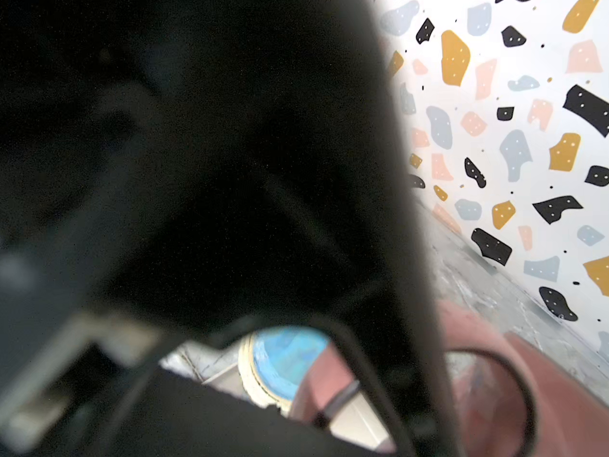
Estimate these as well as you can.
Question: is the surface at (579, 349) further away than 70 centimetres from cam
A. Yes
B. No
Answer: B. No

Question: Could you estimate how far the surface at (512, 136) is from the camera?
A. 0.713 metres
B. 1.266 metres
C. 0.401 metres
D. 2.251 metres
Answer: C. 0.401 metres

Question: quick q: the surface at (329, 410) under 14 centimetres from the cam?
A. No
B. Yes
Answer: B. Yes

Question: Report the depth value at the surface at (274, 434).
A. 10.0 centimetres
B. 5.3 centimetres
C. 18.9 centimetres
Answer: B. 5.3 centimetres

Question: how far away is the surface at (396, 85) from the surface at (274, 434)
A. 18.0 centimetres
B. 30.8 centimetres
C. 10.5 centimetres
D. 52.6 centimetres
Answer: D. 52.6 centimetres

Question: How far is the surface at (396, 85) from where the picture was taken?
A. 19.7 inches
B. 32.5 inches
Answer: A. 19.7 inches

